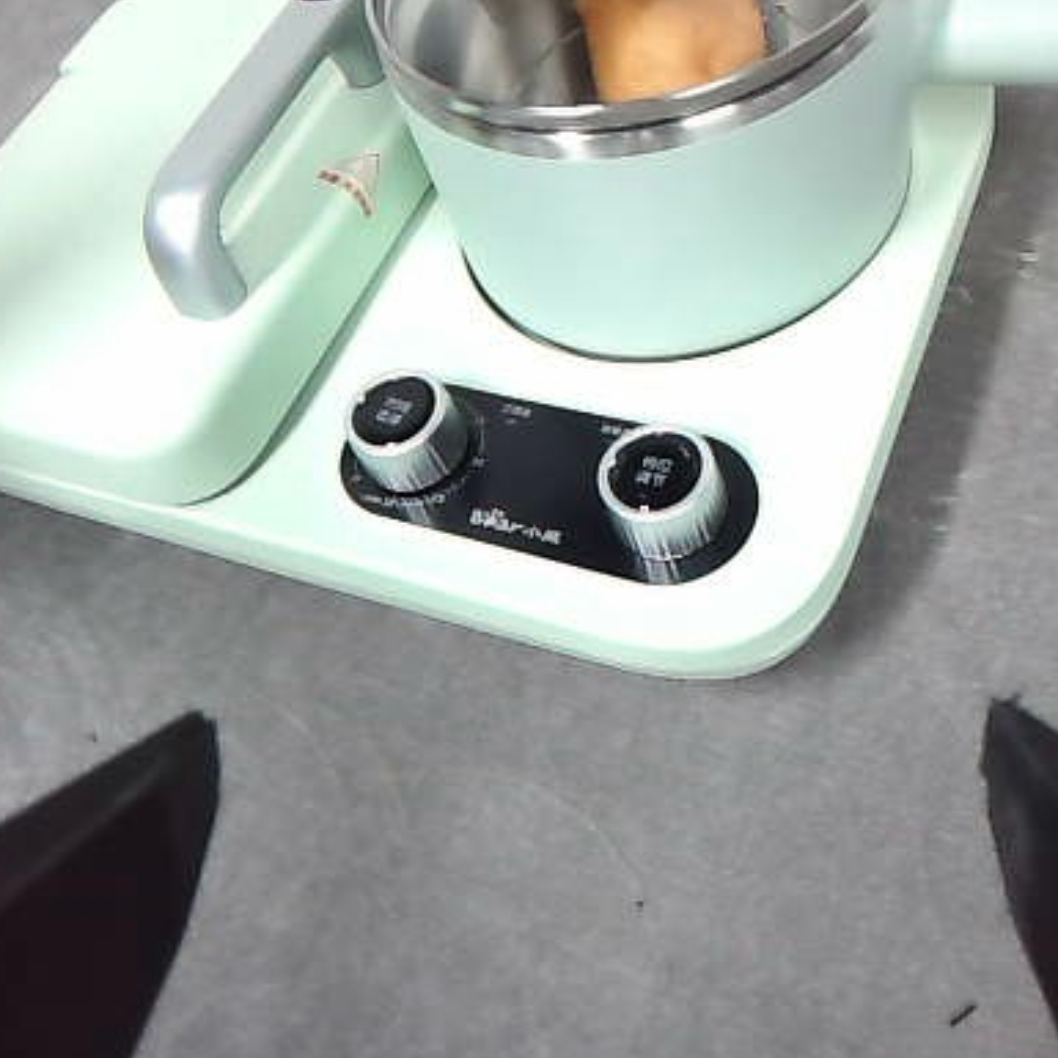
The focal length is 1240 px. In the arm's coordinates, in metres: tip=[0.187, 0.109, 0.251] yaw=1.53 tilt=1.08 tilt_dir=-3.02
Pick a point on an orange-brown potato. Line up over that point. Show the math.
Orange-brown potato: pixel (660, 4)
Where the gripper would land: below the image
Gap right in the image ≈ -0.008 m
Gap up in the image ≈ 0.262 m
Image right, in the arm's axes = (cos(yaw), sin(yaw)) = (cos(1.53), sin(1.53)) = (0.041, 0.999)
Image up, in the arm's axes = (-sin(yaw), cos(yaw)) = (-0.999, 0.041)
Move = gap right * image right + gap up * image up = -0.008 * (0.041, 0.999) + 0.262 * (-0.999, 0.041) = (-0.262, 0.003) m
New position = tip + move = (0.187, 0.109) + (-0.262, 0.003) = (-0.075, 0.112) m
Distance to move = sqrt((-0.262)^2 + 0.003^2) = 0.262 m
Lined up already (within 0.02 m)? 0.262 >= 0.02, so no
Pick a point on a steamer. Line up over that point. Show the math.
Steamer: pixel (688, 210)
Where the gripper would land: below the image
Gap right in the image ≈ -0.007 m
Gap up in the image ≈ 0.203 m
Image right, in the arm's axes = (cos(yaw), sin(yaw)) = (cos(1.53), sin(1.53)) = (0.041, 0.999)
Image up, in the arm's axes = (-sin(yaw), cos(yaw)) = (-0.999, 0.041)
Move = gap right * image right + gap up * image up = -0.007 * (0.041, 0.999) + 0.203 * (-0.999, 0.041) = (-0.203, 0.001) m
New position = tip + move = (0.187, 0.109) + (-0.203, 0.001) = (-0.016, 0.110) m
Distance to move = sqrt((-0.203)^2 + 0.001^2) = 0.203 m
Lined up already (within 0.02 m)? 0.203 >= 0.02, so no
